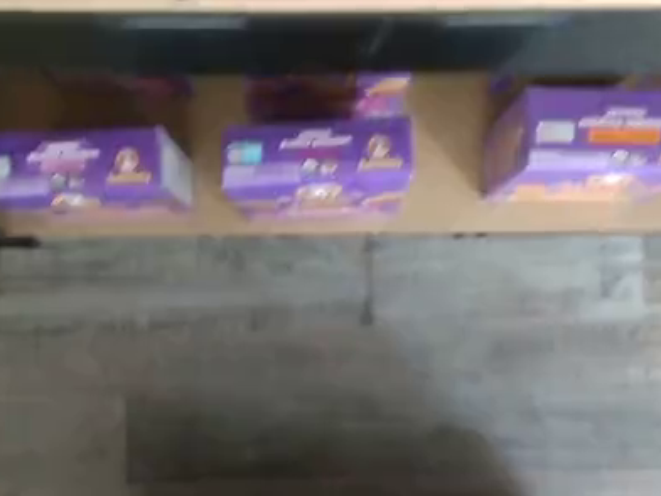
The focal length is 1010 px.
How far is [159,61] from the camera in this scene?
33.0cm

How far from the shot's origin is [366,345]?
99.7 cm

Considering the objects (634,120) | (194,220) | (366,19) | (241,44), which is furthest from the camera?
(194,220)

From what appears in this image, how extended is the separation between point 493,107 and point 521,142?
0.594 ft

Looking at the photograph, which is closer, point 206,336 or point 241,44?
point 241,44

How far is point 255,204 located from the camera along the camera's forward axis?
2.678 feet

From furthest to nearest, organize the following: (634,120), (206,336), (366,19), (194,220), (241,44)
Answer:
1. (206,336)
2. (194,220)
3. (634,120)
4. (241,44)
5. (366,19)

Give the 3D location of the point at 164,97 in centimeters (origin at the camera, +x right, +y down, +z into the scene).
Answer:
(-15.3, -13.9, 93.4)

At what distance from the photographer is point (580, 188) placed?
2.727 ft

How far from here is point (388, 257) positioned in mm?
1004

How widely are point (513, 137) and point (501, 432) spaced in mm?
332

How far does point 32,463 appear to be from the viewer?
38.81 inches

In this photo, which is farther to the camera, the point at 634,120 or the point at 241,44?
the point at 634,120

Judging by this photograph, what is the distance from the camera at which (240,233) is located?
37.10 inches

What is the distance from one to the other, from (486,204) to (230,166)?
11.72 inches

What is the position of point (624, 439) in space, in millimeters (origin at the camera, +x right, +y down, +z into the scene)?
(284, 185, 990)

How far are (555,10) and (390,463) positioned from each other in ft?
2.457

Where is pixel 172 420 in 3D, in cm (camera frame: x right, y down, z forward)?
(-15.4, 16.8, 98.9)

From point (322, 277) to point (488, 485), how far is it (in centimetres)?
25.6

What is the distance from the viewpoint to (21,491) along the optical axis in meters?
0.984

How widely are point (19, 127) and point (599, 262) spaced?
569mm

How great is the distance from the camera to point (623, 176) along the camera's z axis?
76.0cm
